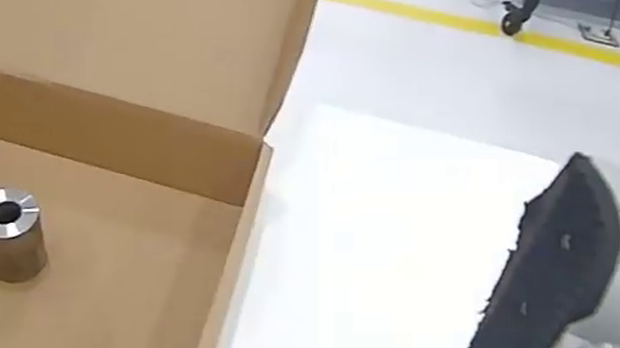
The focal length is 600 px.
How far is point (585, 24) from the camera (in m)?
2.085
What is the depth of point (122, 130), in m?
0.436
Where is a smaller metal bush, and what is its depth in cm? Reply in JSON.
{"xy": [10, 232], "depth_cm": 35.4}
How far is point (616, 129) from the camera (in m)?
1.641
